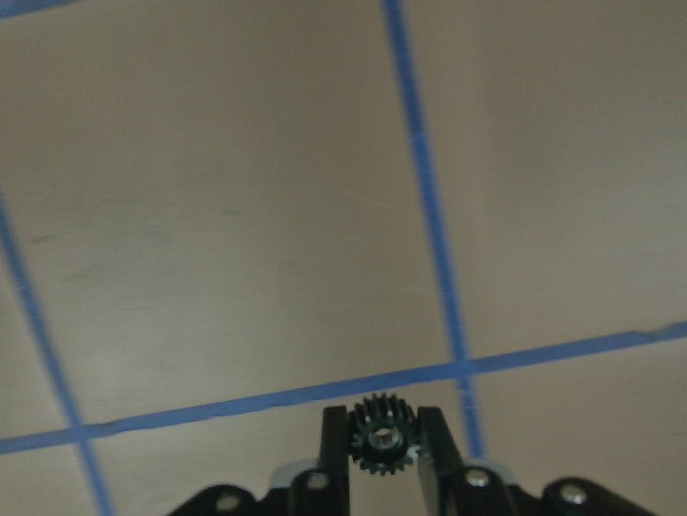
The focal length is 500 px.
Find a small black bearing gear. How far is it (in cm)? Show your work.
Position in the image: (382, 424)
Opposite edges: (383, 393), (383, 474)
Size in pixels = 474 - 393 = 81 px
Actual size ~ 2.3 cm
Distance = focal length * actual size / size in pixels = 500 * 2.3 / 81 = 14.2 cm
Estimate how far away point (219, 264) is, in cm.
28.4
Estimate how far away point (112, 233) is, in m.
0.281
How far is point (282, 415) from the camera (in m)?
0.305
